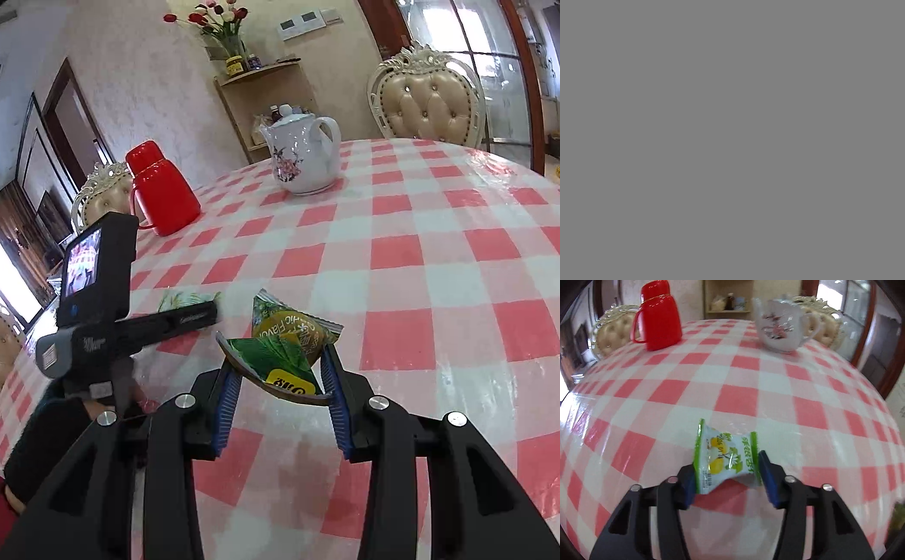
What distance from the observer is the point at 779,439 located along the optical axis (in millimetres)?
142

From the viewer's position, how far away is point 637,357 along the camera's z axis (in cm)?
29.4

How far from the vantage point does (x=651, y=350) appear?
30.8 cm

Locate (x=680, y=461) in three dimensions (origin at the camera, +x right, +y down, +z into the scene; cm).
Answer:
(-5.2, 4.0, 12.3)

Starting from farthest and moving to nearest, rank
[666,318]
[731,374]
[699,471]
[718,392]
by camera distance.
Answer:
1. [666,318]
2. [731,374]
3. [718,392]
4. [699,471]

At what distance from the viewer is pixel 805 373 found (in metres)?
0.237

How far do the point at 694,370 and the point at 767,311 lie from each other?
9.18 inches

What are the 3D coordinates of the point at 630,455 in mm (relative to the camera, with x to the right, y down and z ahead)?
(-121, 40, 120)

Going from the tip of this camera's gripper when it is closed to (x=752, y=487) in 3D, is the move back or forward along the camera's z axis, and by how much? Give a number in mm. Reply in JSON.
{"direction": "back", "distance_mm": 20}

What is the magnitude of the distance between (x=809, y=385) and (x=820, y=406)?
0.056m

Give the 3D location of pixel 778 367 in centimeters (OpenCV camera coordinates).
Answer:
(9.4, -11.0, 24.2)

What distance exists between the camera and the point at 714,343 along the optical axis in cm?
31.3

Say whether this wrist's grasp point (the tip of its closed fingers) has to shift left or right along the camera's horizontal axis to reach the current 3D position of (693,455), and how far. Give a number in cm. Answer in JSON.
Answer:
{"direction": "left", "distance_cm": 3.9}

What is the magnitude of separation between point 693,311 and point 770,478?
1.143m

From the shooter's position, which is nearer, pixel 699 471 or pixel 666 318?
pixel 699 471

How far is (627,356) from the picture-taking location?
1.031ft

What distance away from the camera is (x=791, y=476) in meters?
0.077

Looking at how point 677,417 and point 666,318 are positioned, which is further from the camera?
point 666,318

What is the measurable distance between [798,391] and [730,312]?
1.000m

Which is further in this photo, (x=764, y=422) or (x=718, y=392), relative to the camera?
(x=718, y=392)

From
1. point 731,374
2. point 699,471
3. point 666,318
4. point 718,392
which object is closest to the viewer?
point 699,471

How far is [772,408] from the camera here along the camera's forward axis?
0.560 ft

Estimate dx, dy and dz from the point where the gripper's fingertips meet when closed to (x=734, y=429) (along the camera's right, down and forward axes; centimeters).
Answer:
(0.4, -2.6, 1.8)

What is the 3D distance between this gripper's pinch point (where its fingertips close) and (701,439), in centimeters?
4.1

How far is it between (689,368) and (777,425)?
18.7cm

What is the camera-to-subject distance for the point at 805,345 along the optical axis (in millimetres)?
376

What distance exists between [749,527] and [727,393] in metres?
0.166
